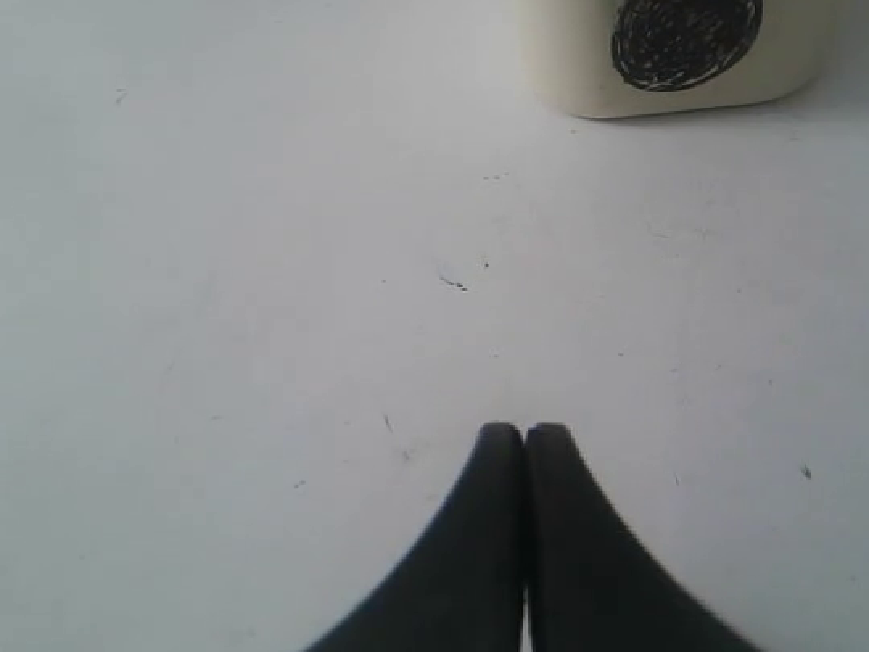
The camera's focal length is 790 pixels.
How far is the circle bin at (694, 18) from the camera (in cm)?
36.5
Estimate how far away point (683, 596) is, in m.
0.07
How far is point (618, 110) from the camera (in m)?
0.39
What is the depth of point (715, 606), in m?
0.22
